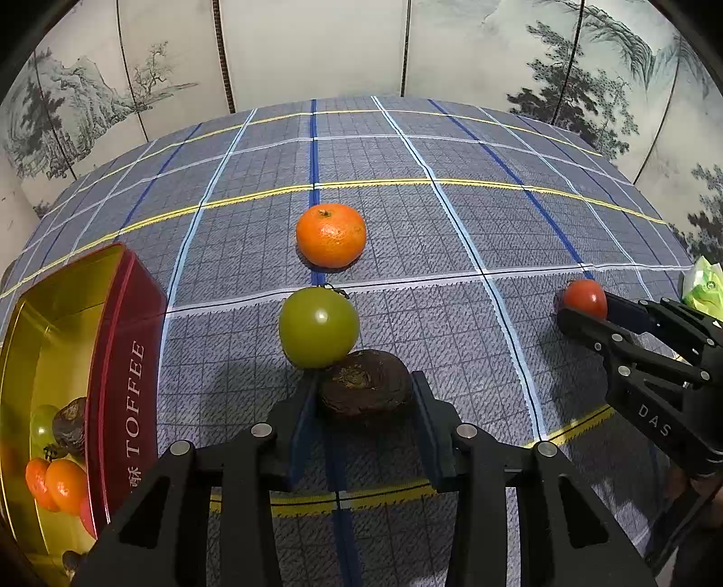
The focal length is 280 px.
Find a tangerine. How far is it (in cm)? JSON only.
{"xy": [330, 231], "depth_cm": 14.2}
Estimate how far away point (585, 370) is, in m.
0.13
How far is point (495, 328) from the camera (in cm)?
14.4
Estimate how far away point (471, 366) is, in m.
0.13
